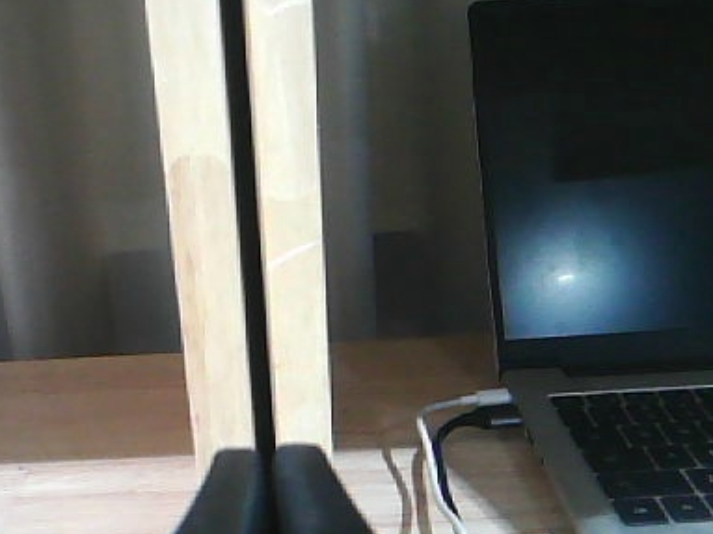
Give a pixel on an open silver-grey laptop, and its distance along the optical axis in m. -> (697, 453), 0.44 m
